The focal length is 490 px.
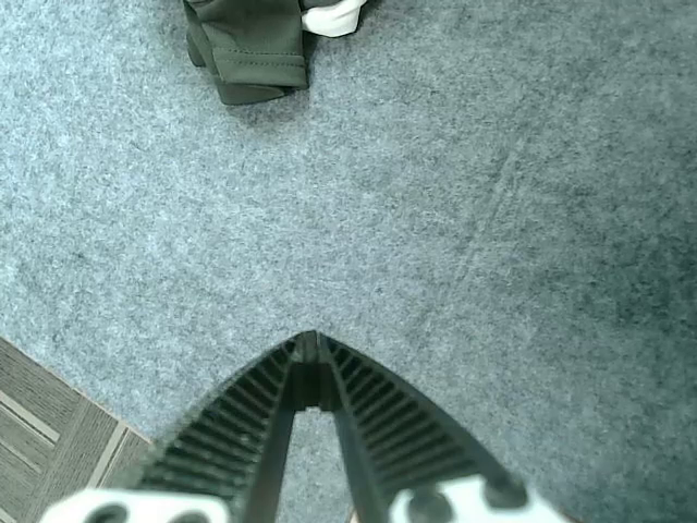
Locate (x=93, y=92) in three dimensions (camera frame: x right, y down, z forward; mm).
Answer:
(-170, -115, 332)

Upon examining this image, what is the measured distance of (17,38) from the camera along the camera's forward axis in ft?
1.151

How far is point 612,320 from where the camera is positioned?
24.9 cm

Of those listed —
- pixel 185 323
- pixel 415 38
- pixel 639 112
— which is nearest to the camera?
pixel 639 112

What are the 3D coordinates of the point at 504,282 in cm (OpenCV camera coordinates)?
(8.4, 1.1, 26.2)

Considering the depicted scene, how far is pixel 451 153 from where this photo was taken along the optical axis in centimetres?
27.2

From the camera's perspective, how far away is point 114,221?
0.322m

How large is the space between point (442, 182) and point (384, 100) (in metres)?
0.059

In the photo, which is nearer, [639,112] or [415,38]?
[639,112]

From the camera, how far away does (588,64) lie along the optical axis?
0.842ft

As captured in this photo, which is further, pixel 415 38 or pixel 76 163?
pixel 76 163

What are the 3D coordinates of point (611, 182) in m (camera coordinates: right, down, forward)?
(0.135, -0.041, 0.252)

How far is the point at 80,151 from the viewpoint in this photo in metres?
0.331

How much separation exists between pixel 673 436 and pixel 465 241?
0.138 m

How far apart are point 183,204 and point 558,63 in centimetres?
23.1

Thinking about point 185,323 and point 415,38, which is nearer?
point 415,38

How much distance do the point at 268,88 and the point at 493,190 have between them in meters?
0.142

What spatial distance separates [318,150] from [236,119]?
0.058m

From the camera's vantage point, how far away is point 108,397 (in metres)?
0.316

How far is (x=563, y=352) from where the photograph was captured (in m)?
0.252

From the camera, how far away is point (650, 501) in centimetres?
23.8

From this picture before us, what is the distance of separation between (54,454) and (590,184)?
4.086ft

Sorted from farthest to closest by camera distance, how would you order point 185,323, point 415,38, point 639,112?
point 185,323
point 415,38
point 639,112
